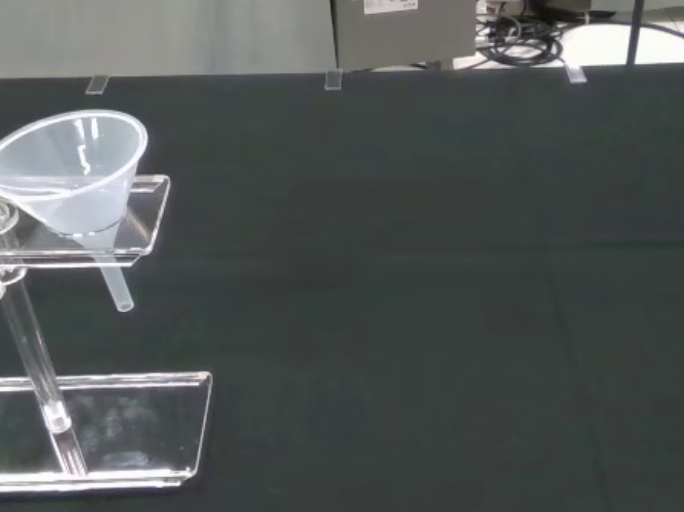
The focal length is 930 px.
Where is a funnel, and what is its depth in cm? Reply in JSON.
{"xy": [68, 171], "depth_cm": 52.7}
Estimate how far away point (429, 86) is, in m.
1.03
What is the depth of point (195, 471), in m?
0.62
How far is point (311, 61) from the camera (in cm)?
183.8
